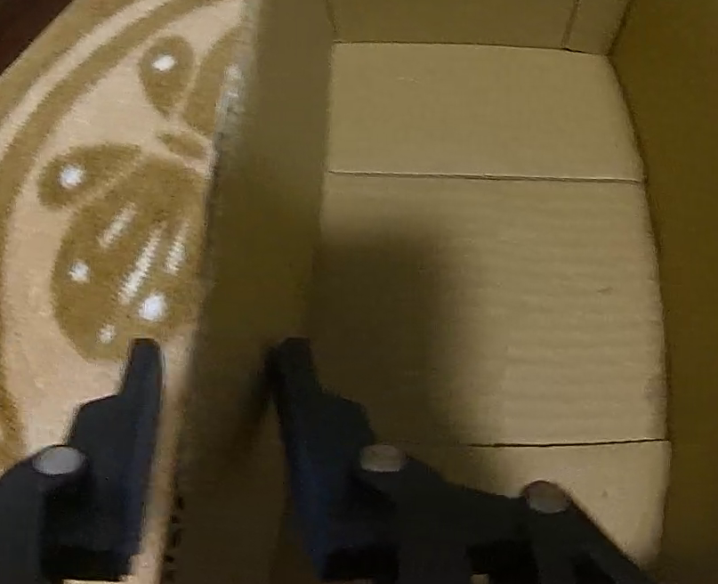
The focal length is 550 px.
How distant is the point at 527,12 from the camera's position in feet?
0.676

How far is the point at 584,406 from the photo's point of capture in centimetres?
18.1

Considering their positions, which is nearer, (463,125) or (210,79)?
(463,125)

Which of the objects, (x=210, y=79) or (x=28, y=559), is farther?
(x=210, y=79)

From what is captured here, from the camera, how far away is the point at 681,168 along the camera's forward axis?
0.575 ft

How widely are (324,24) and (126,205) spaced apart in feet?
0.376

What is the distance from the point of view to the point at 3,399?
0.190 metres

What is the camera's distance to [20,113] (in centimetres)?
24.3

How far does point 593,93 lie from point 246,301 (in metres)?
0.191

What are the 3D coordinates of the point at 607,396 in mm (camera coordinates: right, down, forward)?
(91, 39, 181)

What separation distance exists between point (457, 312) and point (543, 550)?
12.6 cm

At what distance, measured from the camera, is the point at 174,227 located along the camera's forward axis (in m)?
0.216

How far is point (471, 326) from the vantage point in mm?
189

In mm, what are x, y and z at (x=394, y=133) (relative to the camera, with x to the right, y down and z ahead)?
(16, -62, 214)

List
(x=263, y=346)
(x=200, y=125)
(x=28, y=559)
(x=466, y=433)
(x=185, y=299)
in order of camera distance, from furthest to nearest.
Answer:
(x=200, y=125) → (x=185, y=299) → (x=466, y=433) → (x=263, y=346) → (x=28, y=559)

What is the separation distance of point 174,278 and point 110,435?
0.438 ft

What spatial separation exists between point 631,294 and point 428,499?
0.151 meters

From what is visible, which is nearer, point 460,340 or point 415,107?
point 460,340

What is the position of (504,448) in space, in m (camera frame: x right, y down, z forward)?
(0.051, 0.053, 0.177)

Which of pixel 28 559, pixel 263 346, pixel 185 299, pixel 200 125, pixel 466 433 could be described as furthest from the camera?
pixel 200 125

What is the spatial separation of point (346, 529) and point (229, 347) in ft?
0.145

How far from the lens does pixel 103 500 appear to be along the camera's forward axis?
7.0cm

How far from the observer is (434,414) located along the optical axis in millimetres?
180
